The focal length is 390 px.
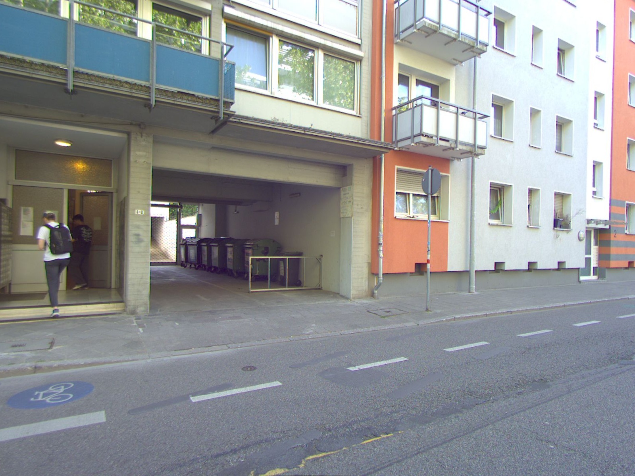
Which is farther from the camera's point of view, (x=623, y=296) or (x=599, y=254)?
(x=599, y=254)

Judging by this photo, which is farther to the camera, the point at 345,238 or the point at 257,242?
the point at 257,242

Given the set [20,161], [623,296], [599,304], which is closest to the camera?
[20,161]

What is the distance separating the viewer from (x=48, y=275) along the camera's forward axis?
262 inches

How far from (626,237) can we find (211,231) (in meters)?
19.3

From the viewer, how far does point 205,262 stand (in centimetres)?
1709

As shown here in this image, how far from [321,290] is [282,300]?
1864mm

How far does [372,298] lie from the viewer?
973 cm

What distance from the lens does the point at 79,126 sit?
23.3 feet

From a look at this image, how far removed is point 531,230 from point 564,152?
3630 mm

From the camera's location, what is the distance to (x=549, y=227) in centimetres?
1473

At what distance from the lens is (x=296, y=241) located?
42.3ft

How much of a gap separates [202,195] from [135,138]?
672 cm

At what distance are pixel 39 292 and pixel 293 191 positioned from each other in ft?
24.6

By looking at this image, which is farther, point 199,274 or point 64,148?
point 199,274

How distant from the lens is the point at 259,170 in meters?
9.31

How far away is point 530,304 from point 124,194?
9.79m

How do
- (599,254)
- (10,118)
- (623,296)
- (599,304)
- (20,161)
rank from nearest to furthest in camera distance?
(10,118), (20,161), (599,304), (623,296), (599,254)

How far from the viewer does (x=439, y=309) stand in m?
8.84

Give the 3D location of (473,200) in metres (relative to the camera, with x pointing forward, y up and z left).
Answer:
(12.33, 1.13, -4.85)

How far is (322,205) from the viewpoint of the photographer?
1149 cm

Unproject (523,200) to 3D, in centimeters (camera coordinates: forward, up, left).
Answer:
(1376, 123, -716)

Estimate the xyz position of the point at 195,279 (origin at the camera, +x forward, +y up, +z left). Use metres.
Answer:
(12.52, -1.30, 3.93)
